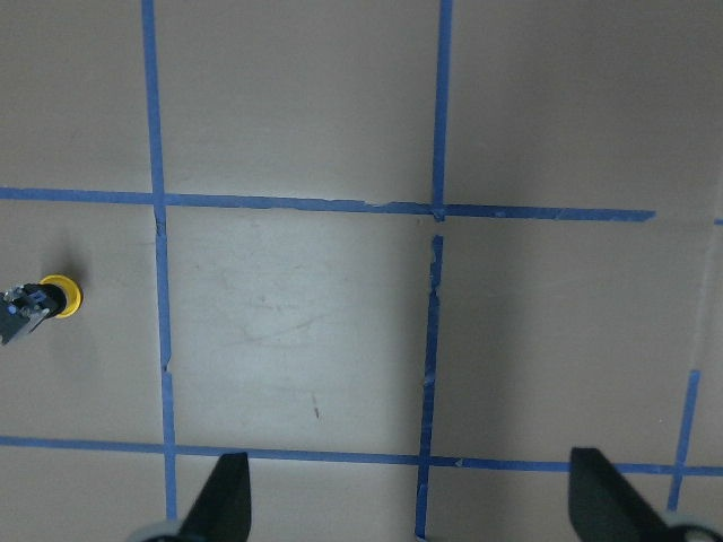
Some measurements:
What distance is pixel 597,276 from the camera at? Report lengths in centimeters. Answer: 45.9 centimeters
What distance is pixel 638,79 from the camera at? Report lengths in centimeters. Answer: 42.6 centimeters
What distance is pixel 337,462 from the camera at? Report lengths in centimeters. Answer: 49.8 centimeters
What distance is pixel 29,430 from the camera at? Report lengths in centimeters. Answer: 49.5 centimeters
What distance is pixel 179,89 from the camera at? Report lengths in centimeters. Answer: 43.1 centimeters
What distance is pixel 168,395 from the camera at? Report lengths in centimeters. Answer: 48.6 centimeters
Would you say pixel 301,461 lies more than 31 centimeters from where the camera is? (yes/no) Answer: yes
